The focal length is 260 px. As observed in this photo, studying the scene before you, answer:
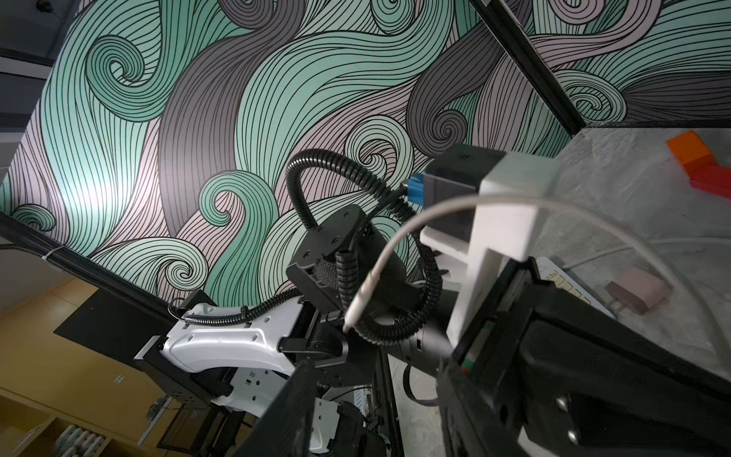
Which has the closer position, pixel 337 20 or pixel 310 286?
pixel 310 286

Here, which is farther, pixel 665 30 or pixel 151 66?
pixel 151 66

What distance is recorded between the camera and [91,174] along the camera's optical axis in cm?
60.1

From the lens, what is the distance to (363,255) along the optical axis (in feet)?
0.551

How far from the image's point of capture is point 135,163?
23.69 inches

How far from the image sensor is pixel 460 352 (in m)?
0.124

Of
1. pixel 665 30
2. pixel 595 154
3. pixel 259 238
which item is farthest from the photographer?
pixel 259 238

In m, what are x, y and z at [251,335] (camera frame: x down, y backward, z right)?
(0.103, -0.260, -0.123)

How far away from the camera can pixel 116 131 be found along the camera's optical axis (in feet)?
1.895

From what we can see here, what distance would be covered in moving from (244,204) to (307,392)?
0.647m

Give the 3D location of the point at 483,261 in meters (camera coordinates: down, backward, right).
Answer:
(0.014, -0.109, 0.047)

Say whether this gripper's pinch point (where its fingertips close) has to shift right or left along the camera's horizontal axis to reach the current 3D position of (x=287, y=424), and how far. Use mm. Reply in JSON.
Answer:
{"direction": "left", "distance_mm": 25}

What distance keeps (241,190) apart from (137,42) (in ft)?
1.101

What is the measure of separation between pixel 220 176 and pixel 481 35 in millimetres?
684

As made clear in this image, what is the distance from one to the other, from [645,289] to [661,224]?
0.099 m

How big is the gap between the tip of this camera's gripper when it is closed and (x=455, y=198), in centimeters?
6.9

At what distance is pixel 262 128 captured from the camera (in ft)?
1.975

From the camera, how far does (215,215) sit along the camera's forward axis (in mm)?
655

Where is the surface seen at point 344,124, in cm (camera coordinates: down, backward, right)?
(-22.7, -61.4, -6.6)

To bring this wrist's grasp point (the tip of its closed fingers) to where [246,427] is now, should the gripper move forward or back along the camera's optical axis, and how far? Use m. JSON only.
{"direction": "back", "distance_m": 0.030}

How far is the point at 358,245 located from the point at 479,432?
0.112 m

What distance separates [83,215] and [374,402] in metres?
0.827

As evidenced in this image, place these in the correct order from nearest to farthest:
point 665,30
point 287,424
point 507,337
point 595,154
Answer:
1. point 287,424
2. point 507,337
3. point 665,30
4. point 595,154

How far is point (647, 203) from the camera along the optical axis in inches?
15.35

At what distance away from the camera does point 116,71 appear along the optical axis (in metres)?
0.544

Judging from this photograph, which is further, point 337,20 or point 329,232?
point 337,20

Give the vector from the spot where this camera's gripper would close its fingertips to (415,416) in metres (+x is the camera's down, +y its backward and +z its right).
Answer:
(0.300, -0.412, 0.085)
